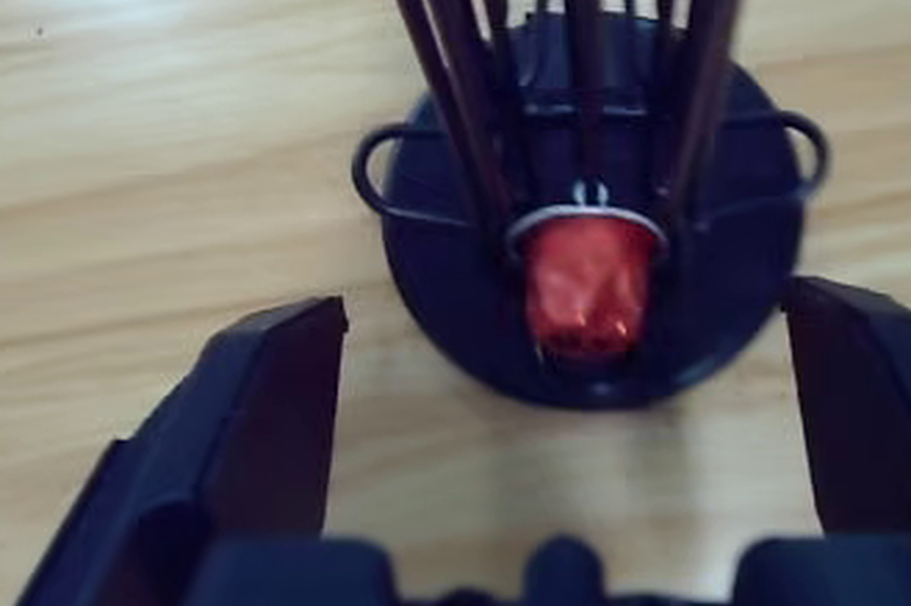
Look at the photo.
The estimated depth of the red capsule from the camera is 17.6 cm.
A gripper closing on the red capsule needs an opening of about 2.9 cm.
